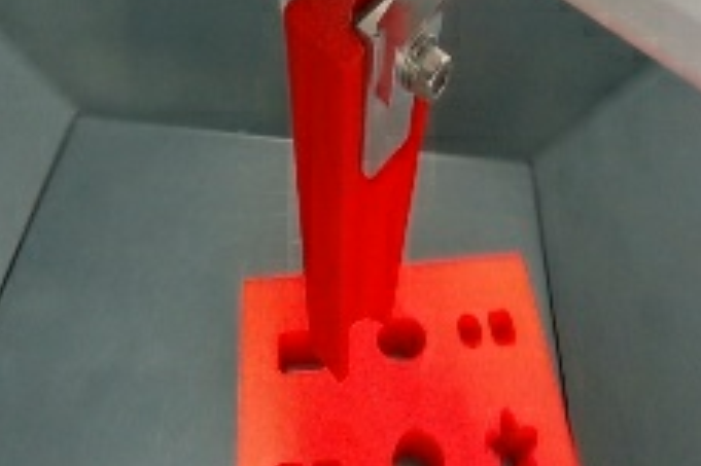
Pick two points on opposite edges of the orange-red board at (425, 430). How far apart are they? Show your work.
Actual span ≈ 22.8 cm
Edges: (239, 430), (566, 430)
Span in pixels = 566 - 239 = 327 px
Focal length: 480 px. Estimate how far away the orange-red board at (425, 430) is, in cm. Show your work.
Depth = focal length * actual span / span in pixels = 480 * 22.8 / 327 = 33.5 cm
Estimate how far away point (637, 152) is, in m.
0.41
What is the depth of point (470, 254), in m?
0.45
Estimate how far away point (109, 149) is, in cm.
50.8
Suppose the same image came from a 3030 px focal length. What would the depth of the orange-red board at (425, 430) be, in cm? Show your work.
Depth = focal length * actual span / span in pixels = 3030 * 22.8 / 327 = 211.3 cm
